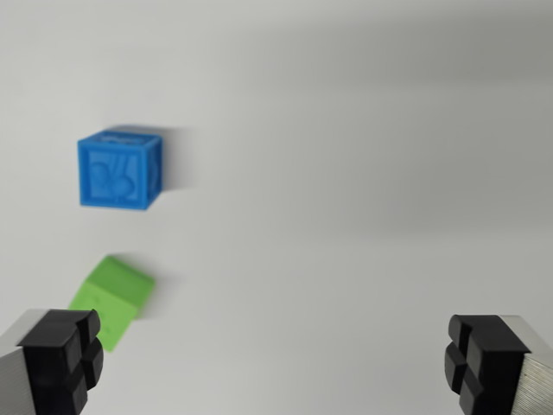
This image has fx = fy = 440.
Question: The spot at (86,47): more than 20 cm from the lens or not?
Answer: Yes.

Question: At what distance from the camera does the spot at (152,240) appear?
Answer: Roughly 42.8 cm.

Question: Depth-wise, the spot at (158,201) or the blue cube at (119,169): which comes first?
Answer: The blue cube at (119,169) is in front.

